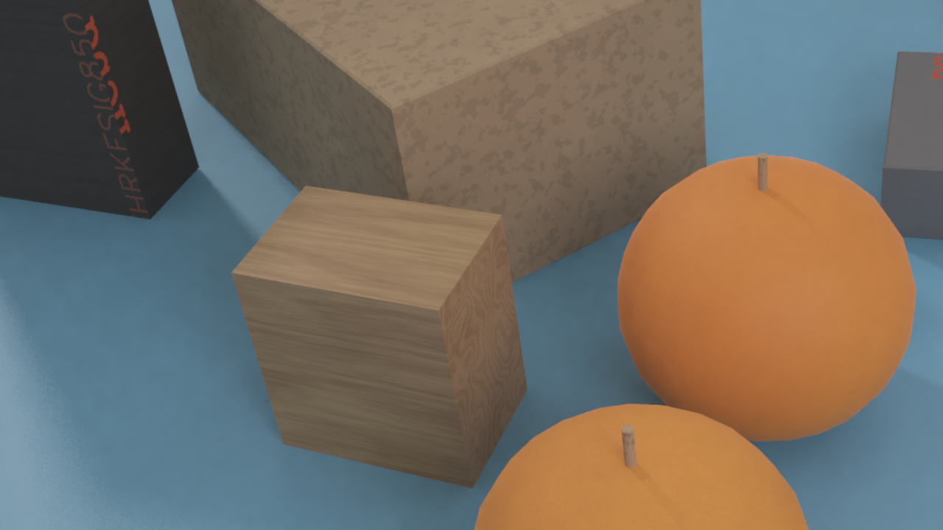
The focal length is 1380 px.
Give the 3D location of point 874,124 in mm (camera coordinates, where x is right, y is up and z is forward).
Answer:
(147, 51, 503)

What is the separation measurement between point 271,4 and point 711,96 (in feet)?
0.580

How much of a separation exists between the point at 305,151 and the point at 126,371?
0.330ft

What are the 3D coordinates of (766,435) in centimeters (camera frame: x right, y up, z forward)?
(7.8, -4.5, 36.3)

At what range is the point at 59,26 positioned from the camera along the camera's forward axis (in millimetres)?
472

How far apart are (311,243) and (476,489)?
0.273 feet

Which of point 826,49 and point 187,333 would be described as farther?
point 826,49

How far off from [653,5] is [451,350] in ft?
0.462

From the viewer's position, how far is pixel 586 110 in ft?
1.438

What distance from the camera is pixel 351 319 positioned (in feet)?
1.194

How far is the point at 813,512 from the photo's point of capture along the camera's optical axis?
365 mm

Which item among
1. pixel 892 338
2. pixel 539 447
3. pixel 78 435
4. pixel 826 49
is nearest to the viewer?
pixel 539 447

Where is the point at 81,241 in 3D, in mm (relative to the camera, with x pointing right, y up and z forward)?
(-145, 9, 512)

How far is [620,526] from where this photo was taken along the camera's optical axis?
279 mm

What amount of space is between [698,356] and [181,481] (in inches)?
6.22

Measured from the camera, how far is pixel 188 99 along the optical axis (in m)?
0.586

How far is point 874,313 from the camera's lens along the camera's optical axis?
346mm

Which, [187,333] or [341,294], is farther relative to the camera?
[187,333]

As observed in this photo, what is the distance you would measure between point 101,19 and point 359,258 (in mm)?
165

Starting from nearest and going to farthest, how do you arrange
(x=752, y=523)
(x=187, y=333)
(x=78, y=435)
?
(x=752, y=523)
(x=78, y=435)
(x=187, y=333)

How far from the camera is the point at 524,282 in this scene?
458 mm

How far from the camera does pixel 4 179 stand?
535 millimetres

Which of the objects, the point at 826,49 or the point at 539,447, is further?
the point at 826,49
